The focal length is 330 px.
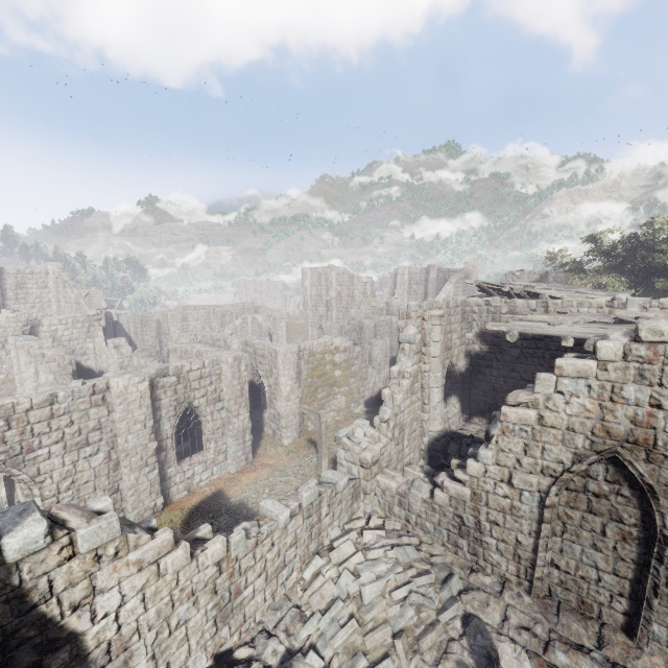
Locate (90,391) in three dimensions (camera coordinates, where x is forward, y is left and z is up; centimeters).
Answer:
(1269, 926, -220)

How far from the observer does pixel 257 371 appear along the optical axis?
2250 cm

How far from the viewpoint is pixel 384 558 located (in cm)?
884

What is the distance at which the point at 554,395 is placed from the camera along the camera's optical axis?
7637 mm

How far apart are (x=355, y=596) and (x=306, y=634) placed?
52.4 inches

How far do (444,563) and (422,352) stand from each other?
727cm

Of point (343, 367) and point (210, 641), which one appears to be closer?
point (210, 641)

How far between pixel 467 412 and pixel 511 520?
1070 centimetres

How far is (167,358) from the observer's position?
21.3 metres

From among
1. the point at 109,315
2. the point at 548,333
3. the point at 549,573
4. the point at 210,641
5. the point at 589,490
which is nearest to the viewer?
the point at 210,641

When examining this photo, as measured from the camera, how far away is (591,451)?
7.38 meters

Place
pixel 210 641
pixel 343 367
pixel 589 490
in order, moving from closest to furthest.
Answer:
pixel 210 641
pixel 589 490
pixel 343 367

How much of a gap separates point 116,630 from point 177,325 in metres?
36.0

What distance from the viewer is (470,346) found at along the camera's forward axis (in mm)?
18156

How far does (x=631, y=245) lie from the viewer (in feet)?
75.5

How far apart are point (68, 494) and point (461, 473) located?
1394 centimetres

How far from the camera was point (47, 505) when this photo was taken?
1194 centimetres

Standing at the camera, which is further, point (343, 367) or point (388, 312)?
point (388, 312)

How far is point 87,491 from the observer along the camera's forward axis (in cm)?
1288

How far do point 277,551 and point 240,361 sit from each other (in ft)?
35.0

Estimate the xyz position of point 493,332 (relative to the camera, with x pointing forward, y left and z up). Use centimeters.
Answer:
(1762, -840, 8)

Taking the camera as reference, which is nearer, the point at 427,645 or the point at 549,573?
the point at 427,645

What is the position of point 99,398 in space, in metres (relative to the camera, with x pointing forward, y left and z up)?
(12.95, 9.08, -2.49)
